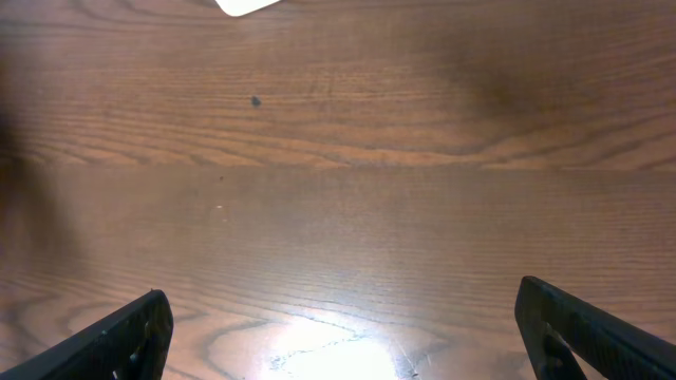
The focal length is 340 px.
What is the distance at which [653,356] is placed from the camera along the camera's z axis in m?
0.056

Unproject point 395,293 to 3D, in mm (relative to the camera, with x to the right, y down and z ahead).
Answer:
(64, 112, 363)

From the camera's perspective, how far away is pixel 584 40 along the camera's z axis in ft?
1.164

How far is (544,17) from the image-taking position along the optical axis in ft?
1.203

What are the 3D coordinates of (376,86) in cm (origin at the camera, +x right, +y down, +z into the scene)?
(4.8, -11.9, 39.8)

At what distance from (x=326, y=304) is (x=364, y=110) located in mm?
224

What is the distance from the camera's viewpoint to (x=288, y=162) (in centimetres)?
40.9

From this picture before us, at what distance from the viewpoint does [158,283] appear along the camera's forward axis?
42.6cm

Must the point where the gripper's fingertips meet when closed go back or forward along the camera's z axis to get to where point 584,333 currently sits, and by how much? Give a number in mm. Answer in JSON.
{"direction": "back", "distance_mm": 25}

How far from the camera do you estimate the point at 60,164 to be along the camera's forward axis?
48.5 centimetres

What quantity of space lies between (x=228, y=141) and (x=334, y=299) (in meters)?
0.230

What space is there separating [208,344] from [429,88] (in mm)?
391

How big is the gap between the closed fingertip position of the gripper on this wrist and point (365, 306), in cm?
29.0

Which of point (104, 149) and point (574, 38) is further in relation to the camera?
point (104, 149)

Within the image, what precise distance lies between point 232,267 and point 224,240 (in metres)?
0.035

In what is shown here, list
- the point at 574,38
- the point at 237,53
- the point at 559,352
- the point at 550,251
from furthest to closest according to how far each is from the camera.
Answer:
the point at 237,53
the point at 574,38
the point at 550,251
the point at 559,352

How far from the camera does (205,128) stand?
17.35 inches

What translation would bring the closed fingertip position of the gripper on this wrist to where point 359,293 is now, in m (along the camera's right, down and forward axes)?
(0.027, 0.079, 0.276)

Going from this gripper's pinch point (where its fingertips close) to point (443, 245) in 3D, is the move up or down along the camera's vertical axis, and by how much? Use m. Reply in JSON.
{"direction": "down", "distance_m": 0.025}

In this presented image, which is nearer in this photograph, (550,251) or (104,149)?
(550,251)

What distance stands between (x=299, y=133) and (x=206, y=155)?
0.125m

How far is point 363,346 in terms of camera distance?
363 mm

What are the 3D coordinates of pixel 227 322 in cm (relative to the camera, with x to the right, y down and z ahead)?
(-12.5, 15.7, 40.0)

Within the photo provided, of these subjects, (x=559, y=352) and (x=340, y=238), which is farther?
(x=340, y=238)

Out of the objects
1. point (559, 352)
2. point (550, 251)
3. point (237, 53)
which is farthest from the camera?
point (237, 53)

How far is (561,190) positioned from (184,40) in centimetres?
49.6

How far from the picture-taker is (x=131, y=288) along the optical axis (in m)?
0.434
